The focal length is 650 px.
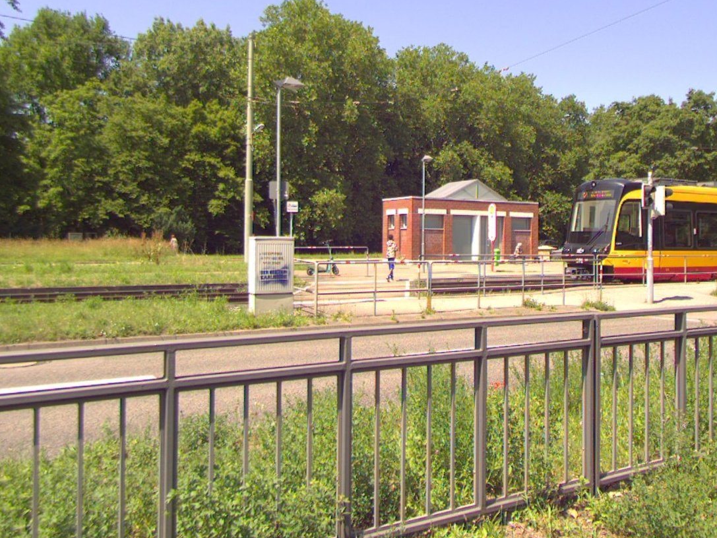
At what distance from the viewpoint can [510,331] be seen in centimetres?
1090

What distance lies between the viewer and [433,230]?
33.4 m

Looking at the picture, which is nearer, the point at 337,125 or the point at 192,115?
the point at 192,115

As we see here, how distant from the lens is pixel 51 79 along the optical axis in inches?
2420

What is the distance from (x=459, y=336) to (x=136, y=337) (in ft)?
16.2

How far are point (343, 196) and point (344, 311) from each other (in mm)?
47165

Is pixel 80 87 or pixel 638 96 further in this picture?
pixel 638 96

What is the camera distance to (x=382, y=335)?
10793 millimetres

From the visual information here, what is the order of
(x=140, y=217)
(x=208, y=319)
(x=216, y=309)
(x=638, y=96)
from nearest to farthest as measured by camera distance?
(x=208, y=319) < (x=216, y=309) < (x=140, y=217) < (x=638, y=96)

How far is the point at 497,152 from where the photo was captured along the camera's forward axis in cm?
6992

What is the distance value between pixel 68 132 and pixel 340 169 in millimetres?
24687

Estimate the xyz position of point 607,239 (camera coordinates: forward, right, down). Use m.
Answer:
(19.97, 7.83, -0.86)

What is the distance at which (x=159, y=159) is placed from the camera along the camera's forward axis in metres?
50.7

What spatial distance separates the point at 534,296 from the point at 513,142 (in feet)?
204

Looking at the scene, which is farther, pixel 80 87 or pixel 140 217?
pixel 80 87

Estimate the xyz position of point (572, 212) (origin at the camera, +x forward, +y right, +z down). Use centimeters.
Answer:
(2187, 737, -188)

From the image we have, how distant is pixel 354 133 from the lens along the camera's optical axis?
60407 millimetres

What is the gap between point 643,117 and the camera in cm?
6369

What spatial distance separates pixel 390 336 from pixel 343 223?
47.3 meters

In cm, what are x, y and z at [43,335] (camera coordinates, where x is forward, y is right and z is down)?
(973, -453, 90)

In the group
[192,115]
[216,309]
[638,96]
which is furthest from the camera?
[638,96]

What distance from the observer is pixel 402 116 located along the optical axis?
66.4 m

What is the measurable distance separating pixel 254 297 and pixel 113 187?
4183 cm
